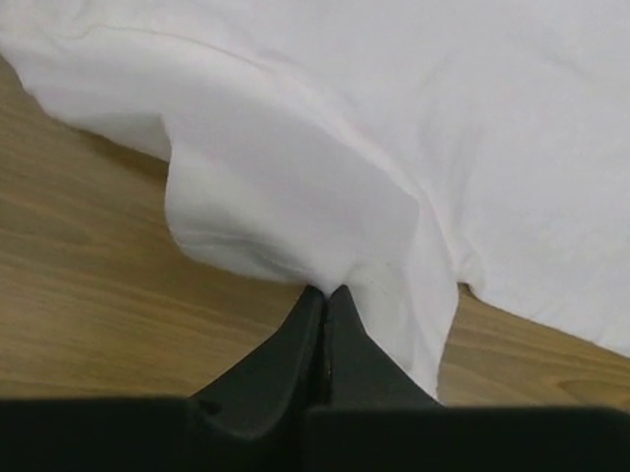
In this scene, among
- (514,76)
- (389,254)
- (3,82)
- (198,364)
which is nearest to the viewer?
(389,254)

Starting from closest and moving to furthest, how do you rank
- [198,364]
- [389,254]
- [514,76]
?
1. [389,254]
2. [198,364]
3. [514,76]

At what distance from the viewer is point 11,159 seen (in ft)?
0.797

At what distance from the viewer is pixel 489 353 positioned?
0.301m

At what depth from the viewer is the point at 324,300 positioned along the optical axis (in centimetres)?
13.4

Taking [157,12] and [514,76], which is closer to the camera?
[157,12]

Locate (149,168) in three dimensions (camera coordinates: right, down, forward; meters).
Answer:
(-0.070, -0.029, 0.255)

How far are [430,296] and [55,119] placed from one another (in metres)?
0.168

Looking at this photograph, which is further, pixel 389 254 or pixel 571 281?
pixel 571 281

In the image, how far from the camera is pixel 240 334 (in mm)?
271

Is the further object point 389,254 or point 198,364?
point 198,364

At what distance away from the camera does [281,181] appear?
0.653 feet

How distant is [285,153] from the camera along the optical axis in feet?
0.671

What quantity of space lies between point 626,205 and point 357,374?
27.8 cm

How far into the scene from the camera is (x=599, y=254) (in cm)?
31.0

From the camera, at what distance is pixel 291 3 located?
0.261m

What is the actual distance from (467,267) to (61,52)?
205 mm

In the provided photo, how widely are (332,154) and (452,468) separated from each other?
18.5 cm

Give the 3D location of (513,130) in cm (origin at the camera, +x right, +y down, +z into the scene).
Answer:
(10.0, -5.3, 29.1)

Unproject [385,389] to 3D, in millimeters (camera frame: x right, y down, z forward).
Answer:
(10, 22, 83)

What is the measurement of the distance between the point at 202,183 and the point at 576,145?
206 mm

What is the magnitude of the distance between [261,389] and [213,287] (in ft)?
0.608

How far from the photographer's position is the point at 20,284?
248 mm
